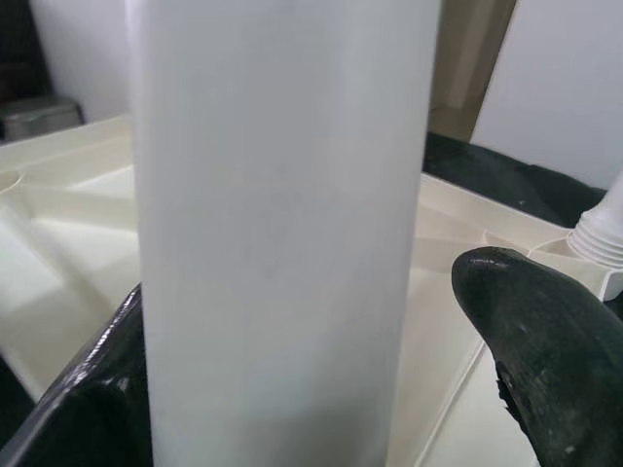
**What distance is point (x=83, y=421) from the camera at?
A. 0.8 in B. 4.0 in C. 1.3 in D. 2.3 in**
D

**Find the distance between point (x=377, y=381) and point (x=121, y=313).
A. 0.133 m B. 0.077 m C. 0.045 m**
C

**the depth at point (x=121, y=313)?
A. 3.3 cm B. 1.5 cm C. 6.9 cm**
C

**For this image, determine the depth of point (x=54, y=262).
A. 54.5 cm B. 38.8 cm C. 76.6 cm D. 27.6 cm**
D

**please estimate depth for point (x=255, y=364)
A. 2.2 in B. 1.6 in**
A

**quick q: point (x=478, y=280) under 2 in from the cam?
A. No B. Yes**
A

